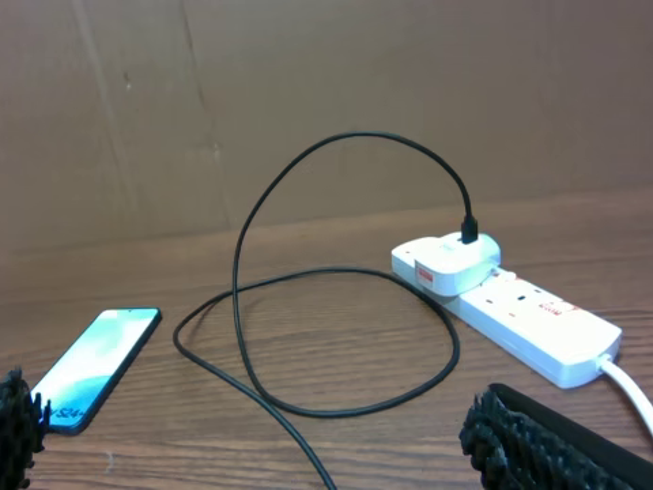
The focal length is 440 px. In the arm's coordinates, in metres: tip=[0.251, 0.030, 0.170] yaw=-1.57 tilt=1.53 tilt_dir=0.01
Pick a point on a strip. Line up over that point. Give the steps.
Strip: at (535, 323)
Spot straight below the gripper: below the picture
Gap right in the picture ≈ 0.173 m
Gap up in the picture ≈ 0.196 m
Picture right, in the arm's axes = (cos(yaw), sin(yaw)) = (cos(-1.57), sin(-1.57)) = (0.001, -1.000)
Picture up, in the arm's axes = (-sin(yaw), cos(yaw)) = (1.000, 0.001)
Move = gap right × picture right + gap up × picture up = 0.173 × (0.001, -1.000) + 0.196 × (1.000, 0.001) = (0.196, -0.173) m
Target = tip + move = (0.251, 0.030) + (0.196, -0.173) = (0.447, -0.143) m
Distance to move = √(0.196² + (-0.173)²) = 0.261 m
Lined up before the move (within 0.02 m)? 0.261 ≥ 0.02, so no
